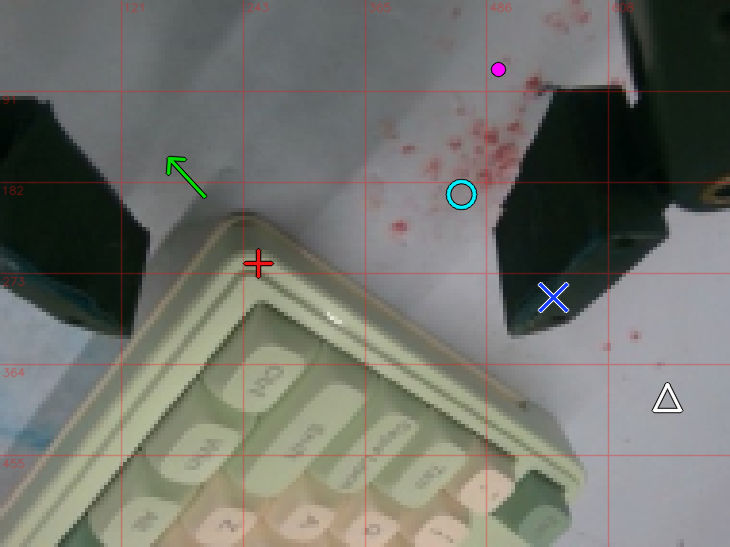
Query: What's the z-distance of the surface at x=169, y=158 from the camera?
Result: 10.9 cm
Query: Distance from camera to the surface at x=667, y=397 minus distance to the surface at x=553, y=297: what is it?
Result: 12.4 cm
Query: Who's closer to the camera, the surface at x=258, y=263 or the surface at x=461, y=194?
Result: The surface at x=258, y=263
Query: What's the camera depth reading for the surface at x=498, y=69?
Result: 12.4 cm
